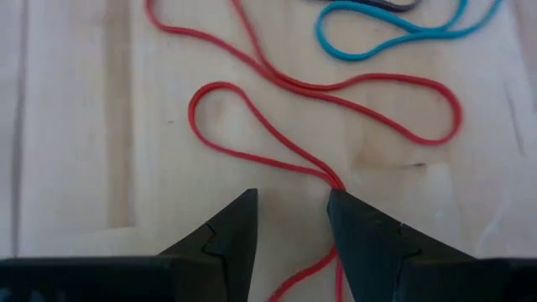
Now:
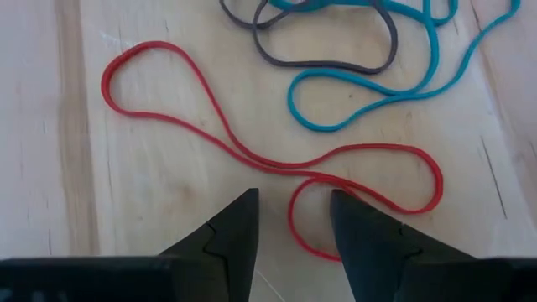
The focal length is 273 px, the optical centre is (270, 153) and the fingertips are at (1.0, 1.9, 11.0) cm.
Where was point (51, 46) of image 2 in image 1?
out of view
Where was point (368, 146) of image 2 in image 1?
[389, 76]
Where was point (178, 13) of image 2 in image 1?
out of view
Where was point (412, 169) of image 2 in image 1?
[432, 103]
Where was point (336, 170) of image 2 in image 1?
[356, 96]
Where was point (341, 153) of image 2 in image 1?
[362, 80]
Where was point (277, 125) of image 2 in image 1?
[304, 51]
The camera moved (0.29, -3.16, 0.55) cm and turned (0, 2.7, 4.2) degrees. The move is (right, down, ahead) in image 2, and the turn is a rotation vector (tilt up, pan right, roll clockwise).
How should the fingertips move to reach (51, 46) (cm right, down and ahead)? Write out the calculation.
In image 1: out of view, so can't triangulate
Estimated depth ≈ 10.3 cm
Right of the camera ≈ -8.4 cm
Down from the camera ≈ -4.1 cm
Offset = (right, down, depth) − fingertips = (-8.4, -4.1, 10.3) − (1.0, 1.9, 11.0) = (-9.4, -6.0, -0.7) cm
Would the fingertips close on that exact spot? no
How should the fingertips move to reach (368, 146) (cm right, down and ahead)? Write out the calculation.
In image 1: (389, 76)
Lens distortion: small
Corrected for the turn = (389, 76) rotated by (0, -2.7, -4.2) degrees = (368, 70)
Disparity in y = 70 − 146 = -76 px
Pixels from centre = 70 − 153 = -83 px
Depth = (focal length × move down − pixels from centre × move ahead) / disparity = (273 × (-3.16) − (-83) × 0.55) / (-76) = (-862.68 − (-45.65)) / (-76) = -817.03 / (-76) = 10.8 cm
Right of the camera = (x − centre x) × depth / focal length = (368 − 270) × 10.8 / 273 = 3.9 cm
Down from the camera = (y − centre y) × depth / focal length = (146 − 153) × 10.8 / 273 = -0.3 cm
Offset = (right, down, depth) − fingertips = (3.9, -0.3, 10.8) − (1.0, 1.9, 11.0) = (2.9, -2.2, -0.2) cm
Would the fingertips close on that exact spot? no
